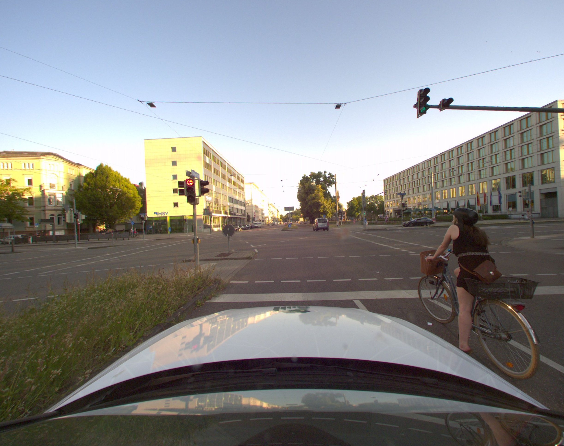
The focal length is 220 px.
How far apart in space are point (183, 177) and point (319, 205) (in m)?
35.0

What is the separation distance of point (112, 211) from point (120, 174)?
1281 cm

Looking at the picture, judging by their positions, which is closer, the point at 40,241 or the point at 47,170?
the point at 40,241

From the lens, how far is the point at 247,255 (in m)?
10.1

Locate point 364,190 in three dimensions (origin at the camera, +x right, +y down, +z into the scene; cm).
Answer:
(1591, -622, 4252)

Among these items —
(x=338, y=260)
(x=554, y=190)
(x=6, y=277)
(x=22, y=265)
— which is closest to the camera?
(x=338, y=260)

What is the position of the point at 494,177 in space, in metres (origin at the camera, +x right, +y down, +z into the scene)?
(55.21, -11.55, 56.21)

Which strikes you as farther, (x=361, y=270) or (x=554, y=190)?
(x=554, y=190)

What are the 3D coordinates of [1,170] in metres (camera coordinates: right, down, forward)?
(-53.43, -9.87, 44.38)

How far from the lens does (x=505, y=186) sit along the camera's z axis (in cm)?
5337

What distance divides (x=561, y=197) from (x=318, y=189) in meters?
48.2

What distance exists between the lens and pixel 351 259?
9.22 m

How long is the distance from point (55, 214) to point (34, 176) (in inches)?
321

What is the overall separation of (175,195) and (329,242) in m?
48.5

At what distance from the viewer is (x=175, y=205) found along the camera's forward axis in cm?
5893

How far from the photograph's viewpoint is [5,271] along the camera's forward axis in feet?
36.9

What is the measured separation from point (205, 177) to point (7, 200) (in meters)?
34.0

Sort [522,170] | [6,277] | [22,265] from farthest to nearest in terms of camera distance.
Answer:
1. [522,170]
2. [22,265]
3. [6,277]

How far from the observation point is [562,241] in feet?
37.8

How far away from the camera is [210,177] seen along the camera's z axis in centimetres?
5996

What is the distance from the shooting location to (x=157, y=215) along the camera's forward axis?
179ft

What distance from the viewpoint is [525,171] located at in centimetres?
4865

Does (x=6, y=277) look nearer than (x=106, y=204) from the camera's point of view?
Yes
